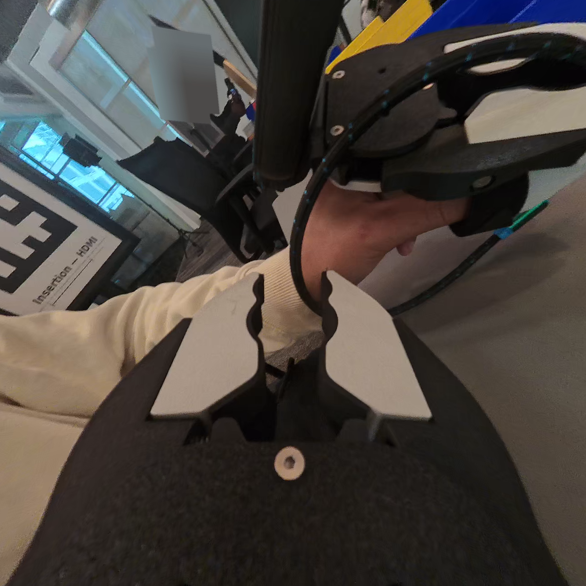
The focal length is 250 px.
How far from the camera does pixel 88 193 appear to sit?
3.807m

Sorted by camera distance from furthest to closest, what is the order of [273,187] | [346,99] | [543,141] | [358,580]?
[273,187] → [346,99] → [543,141] → [358,580]

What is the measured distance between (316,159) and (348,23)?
4319 mm

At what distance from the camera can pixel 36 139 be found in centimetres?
342.4

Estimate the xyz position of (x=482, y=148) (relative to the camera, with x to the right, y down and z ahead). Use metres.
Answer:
(0.071, -0.054, 0.093)

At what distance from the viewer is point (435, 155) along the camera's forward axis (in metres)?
0.096

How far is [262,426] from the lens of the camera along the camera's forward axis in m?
0.274

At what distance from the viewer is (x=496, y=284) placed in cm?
18.6

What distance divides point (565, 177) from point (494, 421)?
0.132 m

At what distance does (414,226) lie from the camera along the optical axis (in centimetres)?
13.2

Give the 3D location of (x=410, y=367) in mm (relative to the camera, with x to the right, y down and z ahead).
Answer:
(36, 22, 74)

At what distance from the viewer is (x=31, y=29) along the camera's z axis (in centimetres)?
306.1

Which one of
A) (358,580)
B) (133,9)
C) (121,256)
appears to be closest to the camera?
(358,580)

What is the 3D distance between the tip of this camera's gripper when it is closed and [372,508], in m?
0.112

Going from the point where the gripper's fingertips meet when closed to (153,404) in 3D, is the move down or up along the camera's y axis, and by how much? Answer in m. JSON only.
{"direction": "down", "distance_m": 0.039}

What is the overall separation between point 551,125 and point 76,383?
0.428m

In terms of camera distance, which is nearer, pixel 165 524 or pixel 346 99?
pixel 165 524

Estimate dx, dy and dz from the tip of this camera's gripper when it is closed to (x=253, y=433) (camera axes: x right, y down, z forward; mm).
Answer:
(-42, 161, 120)

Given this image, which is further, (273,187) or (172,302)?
(172,302)

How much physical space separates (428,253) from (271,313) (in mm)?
165

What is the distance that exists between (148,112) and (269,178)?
5463 mm

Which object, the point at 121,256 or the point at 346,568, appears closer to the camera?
the point at 346,568

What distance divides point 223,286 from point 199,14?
5.318 m

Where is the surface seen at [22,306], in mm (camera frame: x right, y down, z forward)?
(-429, 22, 391)

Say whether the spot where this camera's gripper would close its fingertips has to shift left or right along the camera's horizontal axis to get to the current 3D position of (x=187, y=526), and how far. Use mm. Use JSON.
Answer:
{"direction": "left", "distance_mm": 17}

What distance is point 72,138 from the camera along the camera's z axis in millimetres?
2727

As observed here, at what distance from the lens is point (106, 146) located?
3831mm
